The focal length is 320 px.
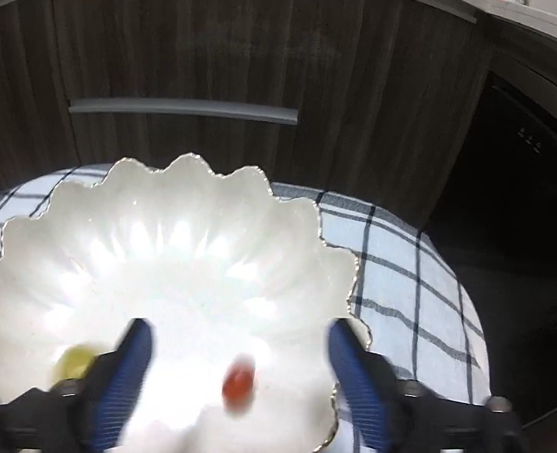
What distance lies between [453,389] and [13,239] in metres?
0.384

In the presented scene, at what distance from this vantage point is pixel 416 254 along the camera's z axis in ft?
1.068

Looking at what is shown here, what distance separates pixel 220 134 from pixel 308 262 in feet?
1.863

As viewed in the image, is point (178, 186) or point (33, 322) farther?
point (178, 186)

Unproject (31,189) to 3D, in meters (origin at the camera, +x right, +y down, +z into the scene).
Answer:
(-0.314, -0.050, 0.327)

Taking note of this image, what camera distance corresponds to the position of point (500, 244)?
1.708 ft

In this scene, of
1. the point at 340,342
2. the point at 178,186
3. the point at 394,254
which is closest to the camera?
the point at 340,342

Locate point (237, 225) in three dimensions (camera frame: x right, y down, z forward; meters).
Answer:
(-0.036, -0.001, 0.289)

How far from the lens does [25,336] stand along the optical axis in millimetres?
181

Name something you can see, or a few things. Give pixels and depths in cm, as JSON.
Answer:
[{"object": "white scalloped bowl", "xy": [151, 241], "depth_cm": 28.5}, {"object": "small red fruit", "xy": [238, 381], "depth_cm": 18.9}]

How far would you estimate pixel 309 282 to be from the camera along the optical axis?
24.5 centimetres

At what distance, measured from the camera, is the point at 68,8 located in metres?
0.497

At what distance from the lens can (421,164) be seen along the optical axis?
0.763 metres

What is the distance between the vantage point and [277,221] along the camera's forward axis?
27.5cm

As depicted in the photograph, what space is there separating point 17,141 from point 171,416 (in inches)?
38.94

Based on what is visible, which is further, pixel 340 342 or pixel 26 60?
pixel 26 60

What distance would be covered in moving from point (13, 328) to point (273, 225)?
0.757 feet

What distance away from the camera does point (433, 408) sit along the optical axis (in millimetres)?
68
